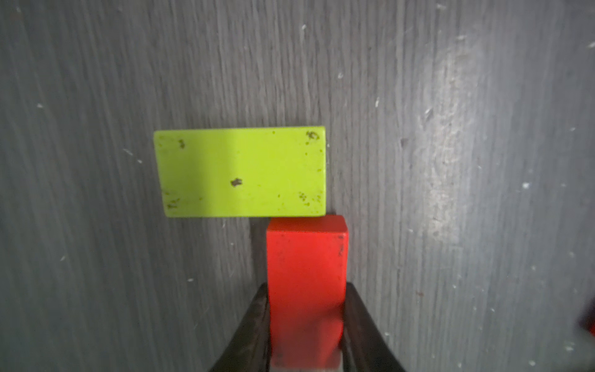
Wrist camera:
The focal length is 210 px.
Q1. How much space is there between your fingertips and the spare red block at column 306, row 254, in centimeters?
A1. The straight-line distance between the gripper tips and the spare red block at column 306, row 254 is 3 cm.

